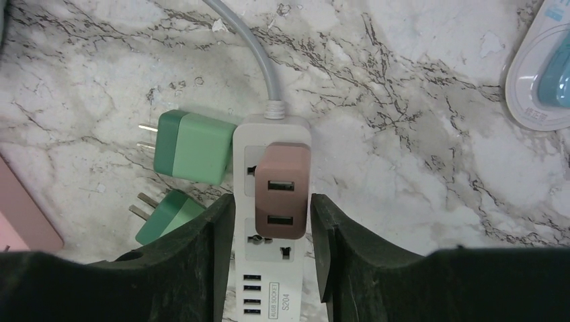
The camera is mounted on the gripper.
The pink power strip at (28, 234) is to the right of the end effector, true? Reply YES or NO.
NO.
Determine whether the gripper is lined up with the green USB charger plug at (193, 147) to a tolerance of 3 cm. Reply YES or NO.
NO.
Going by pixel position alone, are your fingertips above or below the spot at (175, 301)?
Above.
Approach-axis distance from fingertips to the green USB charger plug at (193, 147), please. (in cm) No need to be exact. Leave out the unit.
4
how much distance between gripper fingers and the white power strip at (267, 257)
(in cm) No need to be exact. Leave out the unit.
7
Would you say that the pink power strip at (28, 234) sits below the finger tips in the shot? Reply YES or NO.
YES.
